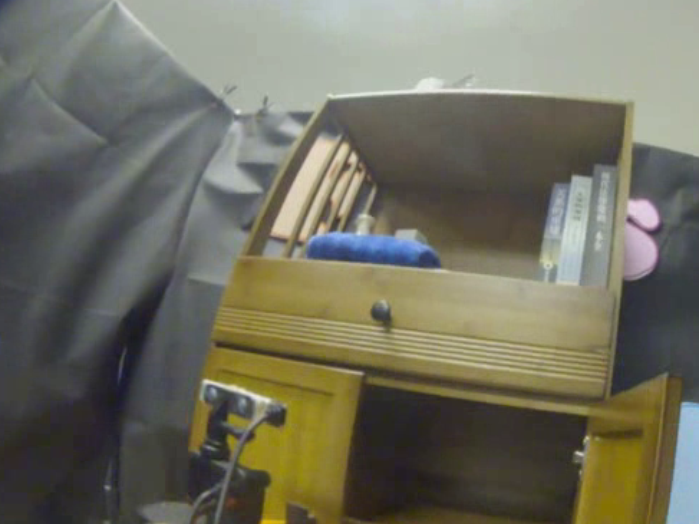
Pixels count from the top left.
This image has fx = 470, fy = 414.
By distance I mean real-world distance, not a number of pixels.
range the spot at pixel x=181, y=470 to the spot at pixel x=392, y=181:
92.2 cm.
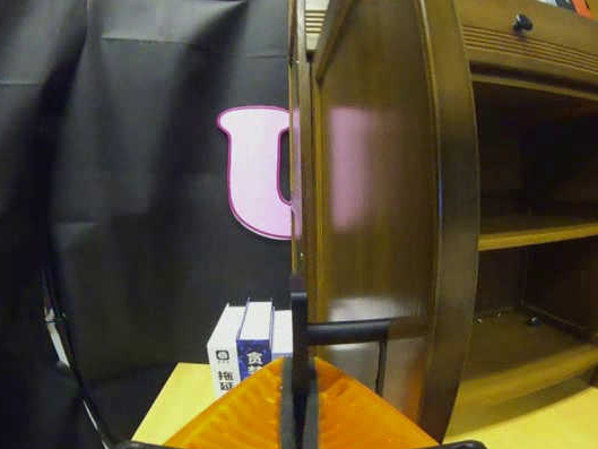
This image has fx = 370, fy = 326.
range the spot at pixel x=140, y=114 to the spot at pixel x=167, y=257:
30.1 cm.
